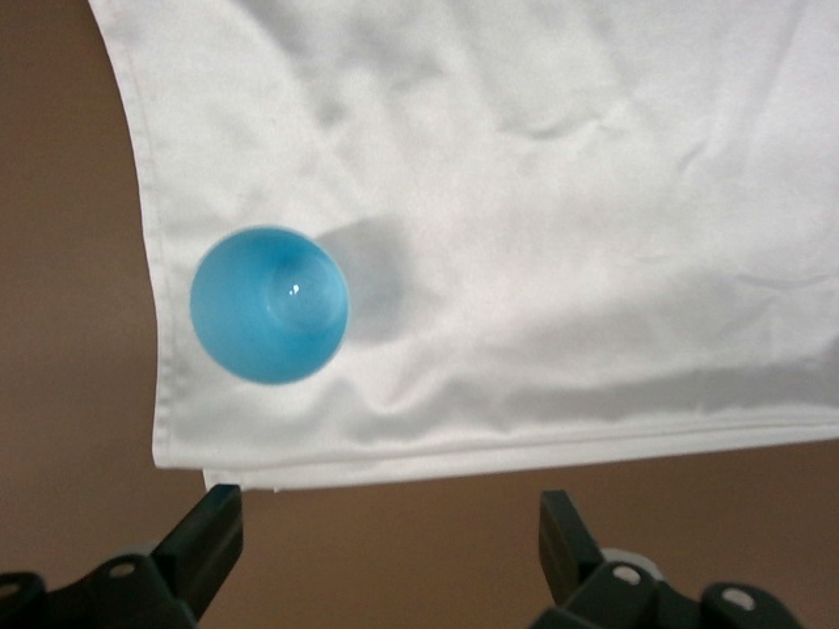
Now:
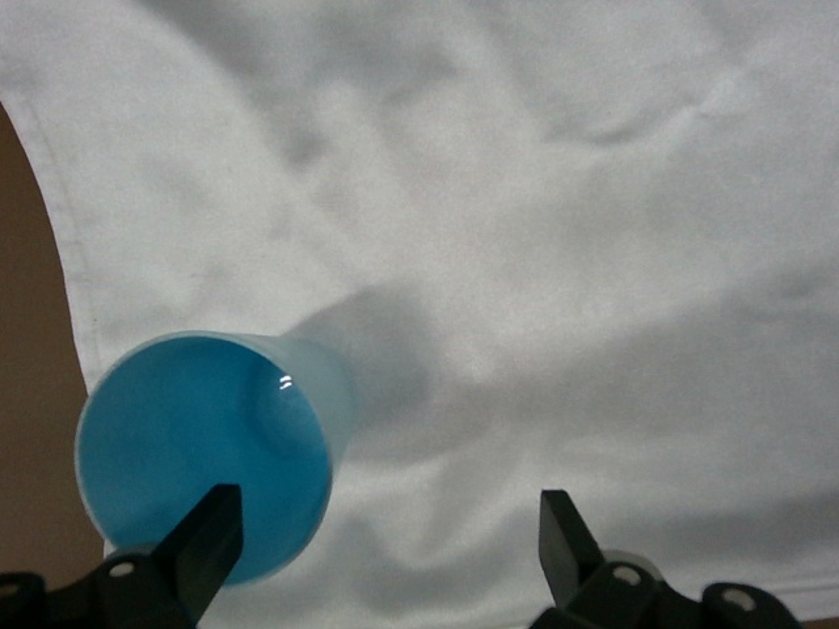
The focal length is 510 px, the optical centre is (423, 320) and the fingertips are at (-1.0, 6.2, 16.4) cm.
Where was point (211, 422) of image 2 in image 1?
[251, 299]
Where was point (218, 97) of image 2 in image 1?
[271, 67]
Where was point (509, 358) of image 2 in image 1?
[458, 277]
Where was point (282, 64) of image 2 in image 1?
[320, 49]
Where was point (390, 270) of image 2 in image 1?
[383, 207]
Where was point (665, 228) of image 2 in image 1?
[570, 200]
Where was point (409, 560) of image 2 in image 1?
[377, 406]
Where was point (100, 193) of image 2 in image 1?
[171, 125]
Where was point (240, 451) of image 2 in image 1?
[267, 323]
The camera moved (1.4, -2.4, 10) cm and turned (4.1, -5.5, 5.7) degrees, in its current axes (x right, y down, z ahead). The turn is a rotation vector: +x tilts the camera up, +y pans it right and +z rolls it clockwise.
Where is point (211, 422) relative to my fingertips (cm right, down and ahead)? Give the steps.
Match in image 1: (251, 299)
Lens distortion: small
Corrected for the turn = (251, 299) rotated by (-4.1, 5.5, -5.7) degrees = (304, 350)
Parallax in x = 304 − 211 = 93 px
Pixels from centre = 304 − 423 = -119 px
Depth = (focal length × move right − pixels from centre × move ahead) ÷ parallax = (510 × 1.4 − (-119) × 10) ÷ 93 = (714 − (-1190)) ÷ 93 = 1904 ÷ 93 = 20.5 cm
Right of the camera = (x − centre x) × depth ÷ focal length = (211 − 423) × 20.5 ÷ 510 = -8.5 cm
Down from the camera = (y − centre y) × depth ÷ focal length = (422 − 320) × 20.5 ÷ 510 = 4.1 cm
From the fingertips = (right, down, depth) − fingertips = (-8.5, 4.1, 20.5) − (-1.0, 6.2, 16.4) = (-7.5, -2.1, 4.1) cm
Is that point where the fingertips would close? no
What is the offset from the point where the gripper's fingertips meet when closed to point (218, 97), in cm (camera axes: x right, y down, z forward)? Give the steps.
Match in image 1: (271, 67)
Lens distortion: small
Corrected for the turn = (271, 67) rotated by (-4.1, 5.5, -5.7) degrees = (306, 129)
Parallax in x = 306 − 218 = 88 px
Pixels from centre = 306 − 423 = -117 px
Depth = (focal length × move right − pixels from centre × move ahead) ÷ parallax = (510 × 1.4 − (-117) × 10) ÷ 88 = (714 − (-1170)) ÷ 88 = 1884 ÷ 88 = 21.4 cm
Right of the camera = (x − centre x) × depth ÷ focal length = (218 − 423) × 21.4 ÷ 510 = -8.6 cm
Down from the camera = (y − centre y) × depth ÷ focal length = (97 − 320) × 21.4 ÷ 510 = -9.4 cm
From the fingertips = (right, down, depth) − fingertips = (-8.6, -9.4, 21.4) − (-1.0, 6.2, 16.4) = (-7.6, -15.6, 5.0) cm
Is that point where the fingertips would close? no
